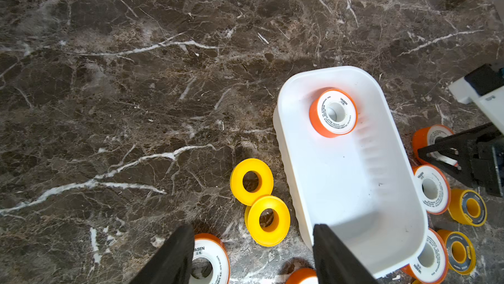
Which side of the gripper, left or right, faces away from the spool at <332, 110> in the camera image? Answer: left
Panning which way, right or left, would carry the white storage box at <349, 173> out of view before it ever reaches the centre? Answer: left
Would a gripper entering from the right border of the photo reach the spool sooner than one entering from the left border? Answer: yes
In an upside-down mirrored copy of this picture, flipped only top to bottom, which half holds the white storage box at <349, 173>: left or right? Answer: right
